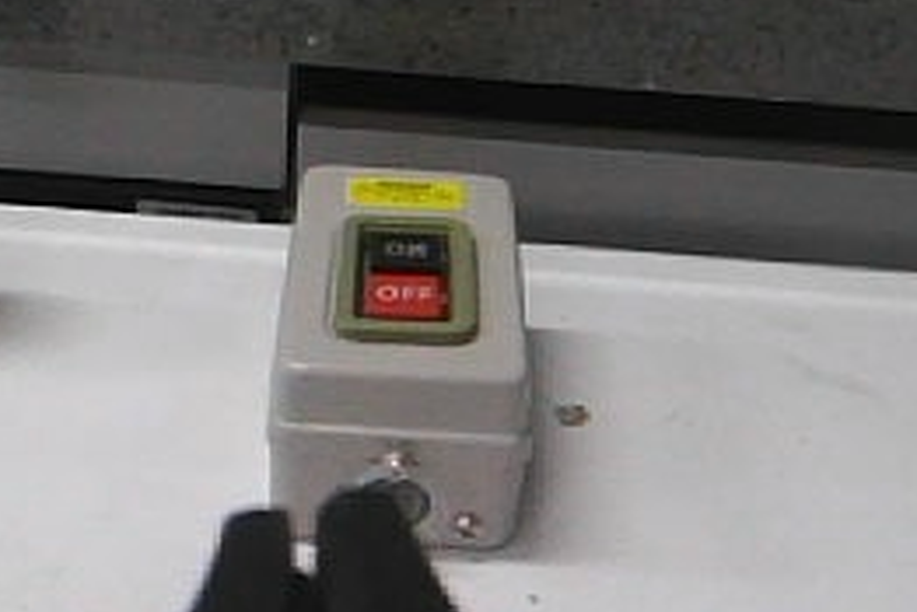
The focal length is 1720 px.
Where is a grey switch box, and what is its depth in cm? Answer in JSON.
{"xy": [404, 375], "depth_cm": 37.7}
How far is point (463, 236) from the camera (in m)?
0.429
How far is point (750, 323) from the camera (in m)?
0.497
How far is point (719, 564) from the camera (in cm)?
40.1
